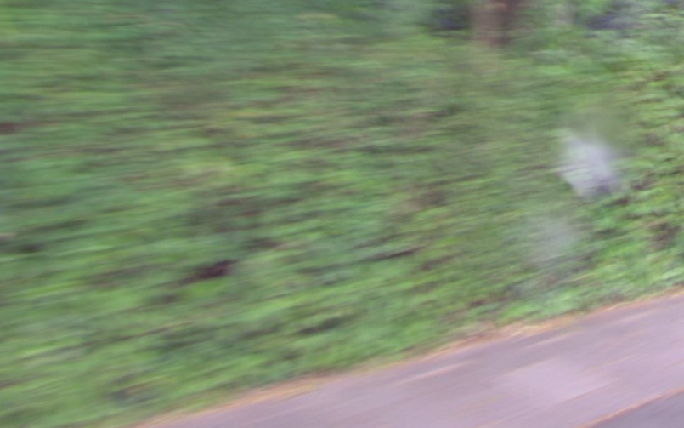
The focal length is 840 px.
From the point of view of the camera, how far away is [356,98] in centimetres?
407

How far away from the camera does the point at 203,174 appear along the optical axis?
367 cm

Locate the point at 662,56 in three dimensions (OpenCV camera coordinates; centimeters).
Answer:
(207, -97, 517)

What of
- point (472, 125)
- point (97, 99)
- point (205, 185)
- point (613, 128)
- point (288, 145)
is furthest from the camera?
point (613, 128)

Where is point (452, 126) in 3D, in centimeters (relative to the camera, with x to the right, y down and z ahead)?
(59, -45, 447)

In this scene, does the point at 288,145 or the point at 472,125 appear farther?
the point at 472,125

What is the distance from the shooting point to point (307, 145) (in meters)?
3.98

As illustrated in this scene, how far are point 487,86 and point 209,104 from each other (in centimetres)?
173

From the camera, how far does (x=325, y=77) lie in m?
3.91

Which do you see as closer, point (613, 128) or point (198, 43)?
point (198, 43)

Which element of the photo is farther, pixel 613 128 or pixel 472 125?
pixel 613 128

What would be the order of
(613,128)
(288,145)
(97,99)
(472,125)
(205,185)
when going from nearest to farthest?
(97,99) → (205,185) → (288,145) → (472,125) → (613,128)

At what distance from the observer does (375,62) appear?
4.16 m

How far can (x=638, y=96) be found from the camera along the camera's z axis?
16.7 feet

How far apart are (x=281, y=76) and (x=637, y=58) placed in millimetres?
2385

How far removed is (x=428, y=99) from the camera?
13.9 ft

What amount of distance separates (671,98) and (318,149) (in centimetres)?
254

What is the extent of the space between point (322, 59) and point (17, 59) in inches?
48.9

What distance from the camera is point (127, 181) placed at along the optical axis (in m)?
3.60

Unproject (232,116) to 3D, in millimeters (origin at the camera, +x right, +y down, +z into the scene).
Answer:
(-459, -404, 3723)

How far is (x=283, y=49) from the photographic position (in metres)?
3.91

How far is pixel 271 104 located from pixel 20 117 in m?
1.02

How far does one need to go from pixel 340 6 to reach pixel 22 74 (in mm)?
2048
